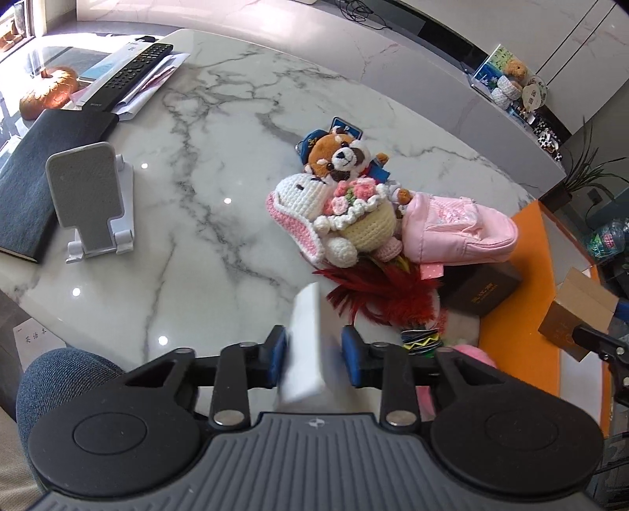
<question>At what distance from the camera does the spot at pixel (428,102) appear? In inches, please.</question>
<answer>around 49 inches</answer>
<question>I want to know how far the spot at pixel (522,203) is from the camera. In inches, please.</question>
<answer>around 20 inches</answer>
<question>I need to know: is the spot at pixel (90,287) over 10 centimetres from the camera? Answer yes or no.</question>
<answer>yes</answer>
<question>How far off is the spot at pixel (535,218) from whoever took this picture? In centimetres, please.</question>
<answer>around 29 centimetres</answer>
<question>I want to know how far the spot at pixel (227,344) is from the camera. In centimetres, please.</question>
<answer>around 23 centimetres</answer>
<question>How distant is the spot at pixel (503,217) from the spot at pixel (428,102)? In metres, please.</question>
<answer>around 1.30 metres</answer>
